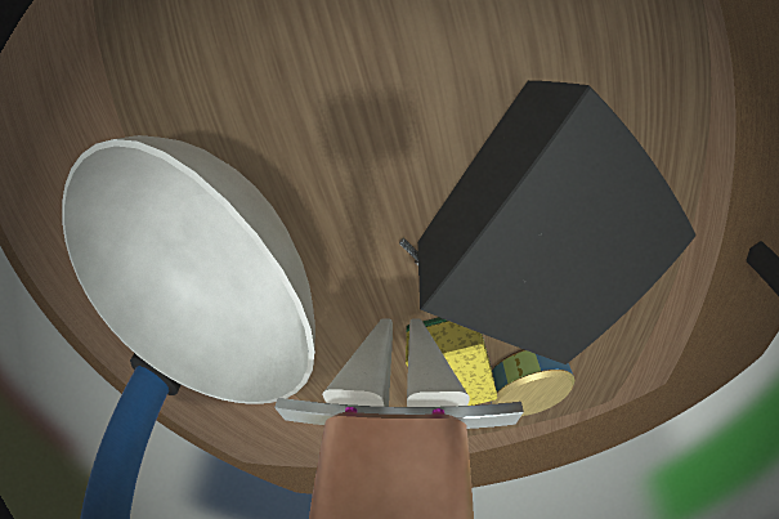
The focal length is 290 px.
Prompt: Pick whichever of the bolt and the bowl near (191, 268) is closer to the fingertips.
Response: bolt

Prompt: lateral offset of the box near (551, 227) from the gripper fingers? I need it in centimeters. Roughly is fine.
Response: 6 to the right

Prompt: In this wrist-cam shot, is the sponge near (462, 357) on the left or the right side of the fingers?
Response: right

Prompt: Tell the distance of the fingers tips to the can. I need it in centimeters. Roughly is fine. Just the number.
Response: 14

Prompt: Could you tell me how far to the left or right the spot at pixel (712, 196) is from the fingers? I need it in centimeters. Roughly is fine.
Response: 27 to the right

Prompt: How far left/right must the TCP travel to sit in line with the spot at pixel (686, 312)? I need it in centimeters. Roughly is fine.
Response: 33 to the right

